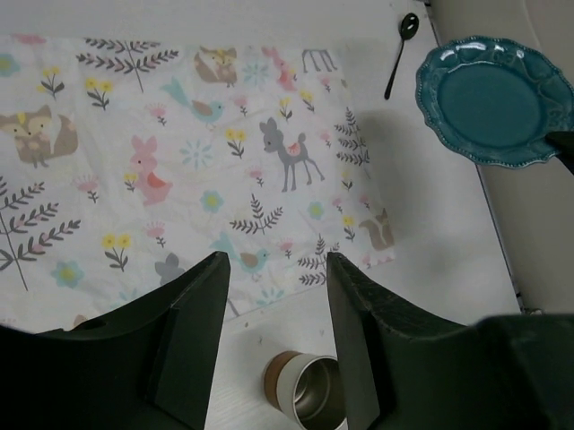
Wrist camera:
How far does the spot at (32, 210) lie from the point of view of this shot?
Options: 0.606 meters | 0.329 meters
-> 0.329 meters
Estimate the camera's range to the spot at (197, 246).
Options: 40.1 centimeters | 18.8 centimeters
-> 40.1 centimeters
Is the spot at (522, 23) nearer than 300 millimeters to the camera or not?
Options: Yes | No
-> No
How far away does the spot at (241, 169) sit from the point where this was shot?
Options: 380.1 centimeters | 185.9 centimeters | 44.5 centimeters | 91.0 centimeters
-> 44.5 centimeters
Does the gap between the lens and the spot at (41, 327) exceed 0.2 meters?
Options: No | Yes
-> Yes
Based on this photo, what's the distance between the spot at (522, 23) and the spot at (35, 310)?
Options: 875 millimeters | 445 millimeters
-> 875 millimeters
